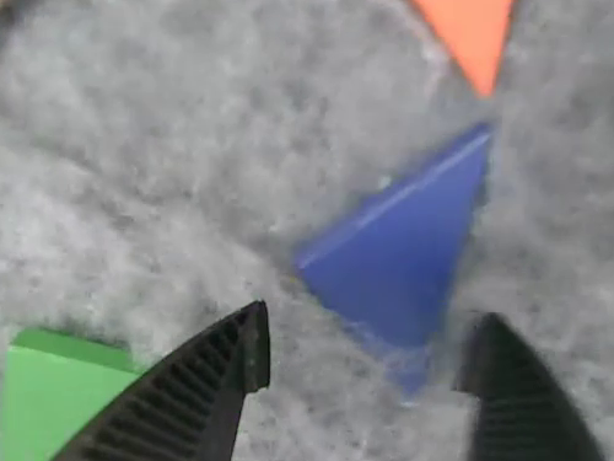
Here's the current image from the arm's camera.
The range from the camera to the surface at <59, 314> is 5.1 in.
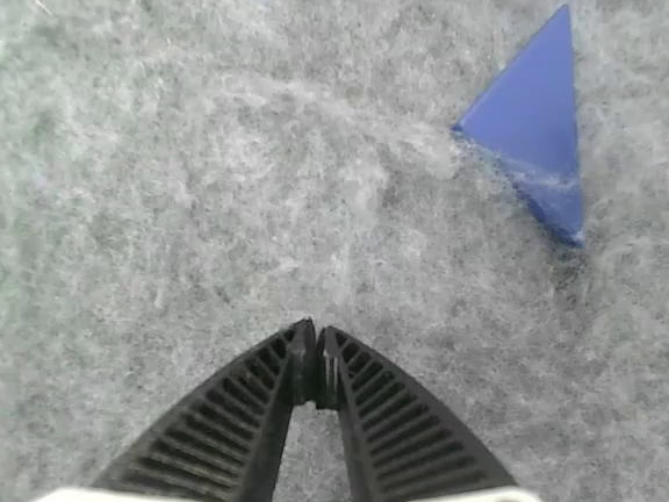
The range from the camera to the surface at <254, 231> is 5.2 in.
